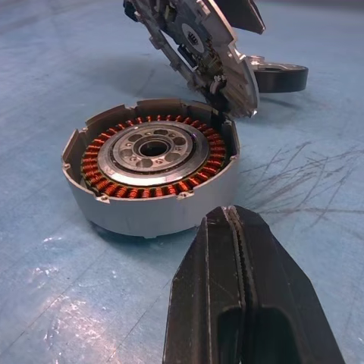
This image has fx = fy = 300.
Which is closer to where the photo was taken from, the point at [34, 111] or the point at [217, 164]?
point at [217, 164]
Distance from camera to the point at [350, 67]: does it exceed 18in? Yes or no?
No
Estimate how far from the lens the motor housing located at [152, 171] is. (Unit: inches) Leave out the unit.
6
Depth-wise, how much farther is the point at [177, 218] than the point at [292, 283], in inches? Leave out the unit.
3
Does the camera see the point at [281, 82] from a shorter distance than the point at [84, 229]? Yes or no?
No
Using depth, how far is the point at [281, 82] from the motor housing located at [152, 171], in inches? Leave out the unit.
5
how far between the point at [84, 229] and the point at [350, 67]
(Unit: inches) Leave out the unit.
11
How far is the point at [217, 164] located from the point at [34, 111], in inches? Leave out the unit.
8
